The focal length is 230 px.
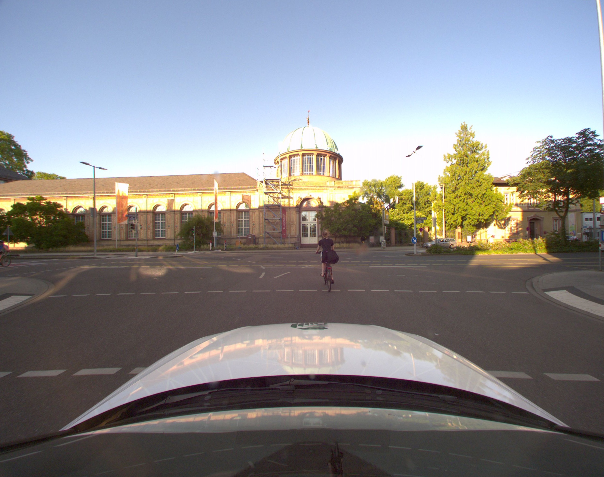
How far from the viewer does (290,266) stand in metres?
12.6

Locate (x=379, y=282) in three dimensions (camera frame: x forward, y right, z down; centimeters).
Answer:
(795, 256, 157)

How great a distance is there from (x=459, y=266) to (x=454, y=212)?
29.7 m

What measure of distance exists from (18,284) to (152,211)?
111ft

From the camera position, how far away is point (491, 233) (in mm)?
37140

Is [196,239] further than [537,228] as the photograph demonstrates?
No

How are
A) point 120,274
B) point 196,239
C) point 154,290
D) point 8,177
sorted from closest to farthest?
point 154,290 → point 120,274 → point 196,239 → point 8,177

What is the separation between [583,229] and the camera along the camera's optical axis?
37.6 m

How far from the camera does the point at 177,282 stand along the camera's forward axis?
8755 millimetres

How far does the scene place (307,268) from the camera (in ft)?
38.7

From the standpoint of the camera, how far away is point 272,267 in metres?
12.2

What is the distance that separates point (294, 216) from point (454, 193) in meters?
26.3

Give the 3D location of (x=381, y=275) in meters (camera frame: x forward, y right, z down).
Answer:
(9.39, 3.14, 1.57)

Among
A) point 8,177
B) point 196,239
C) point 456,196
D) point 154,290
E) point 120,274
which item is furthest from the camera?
point 8,177

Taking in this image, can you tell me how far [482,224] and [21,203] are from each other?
81422 mm

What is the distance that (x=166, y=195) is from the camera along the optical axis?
38458 millimetres

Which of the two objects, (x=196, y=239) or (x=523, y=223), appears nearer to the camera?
(x=196, y=239)

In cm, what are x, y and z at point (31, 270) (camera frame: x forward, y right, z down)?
(1316, -1602, 194)

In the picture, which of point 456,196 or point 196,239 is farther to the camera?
point 456,196

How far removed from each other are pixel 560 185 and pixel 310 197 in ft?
87.1

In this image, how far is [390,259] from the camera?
15635mm

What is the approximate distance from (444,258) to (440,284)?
398 inches

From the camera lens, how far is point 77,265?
15587 mm
